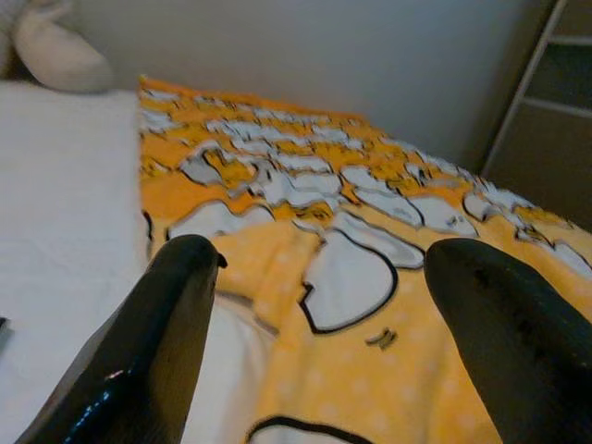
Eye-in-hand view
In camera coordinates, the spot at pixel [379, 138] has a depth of 42 in.
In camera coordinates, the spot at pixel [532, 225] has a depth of 25 in.
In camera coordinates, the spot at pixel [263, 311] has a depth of 12 in.
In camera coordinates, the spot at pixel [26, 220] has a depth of 16 in.
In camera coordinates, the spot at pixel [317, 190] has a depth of 24 in.
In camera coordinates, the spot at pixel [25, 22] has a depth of 35 in.
